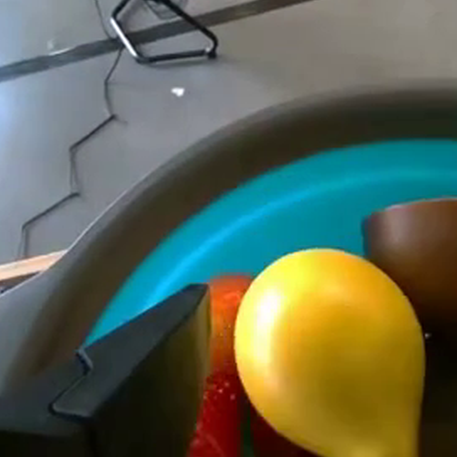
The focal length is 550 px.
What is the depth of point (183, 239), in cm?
16.0
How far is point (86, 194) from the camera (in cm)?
152.6
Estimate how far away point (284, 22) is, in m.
1.73
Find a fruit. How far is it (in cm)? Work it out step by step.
Location: (330, 345)
Edge pixels: (237, 363), (424, 363)
Size in pixels = 424 - 237 = 187 px
Real size: about 4.0 cm
Distance = focal length * real size / size in pixels = 550 * 4.0 / 187 = 11.8 cm
